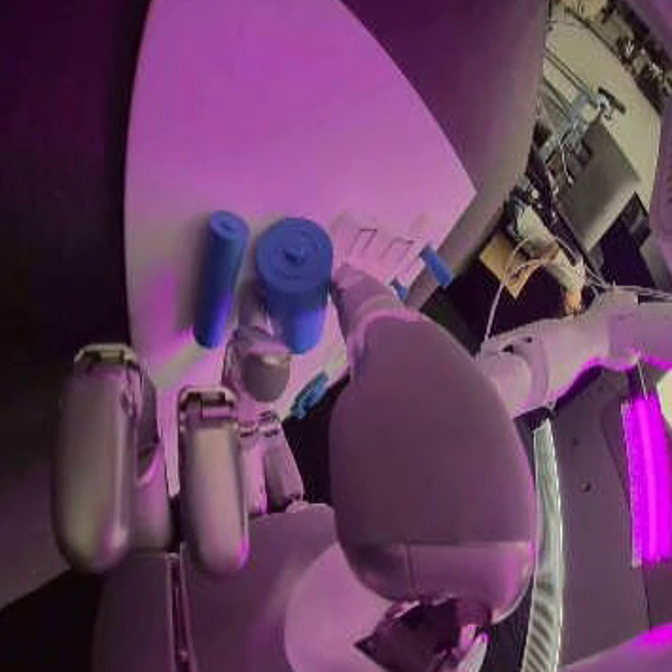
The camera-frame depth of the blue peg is 8.6 centimeters.
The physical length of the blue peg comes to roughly 4.7 centimeters.
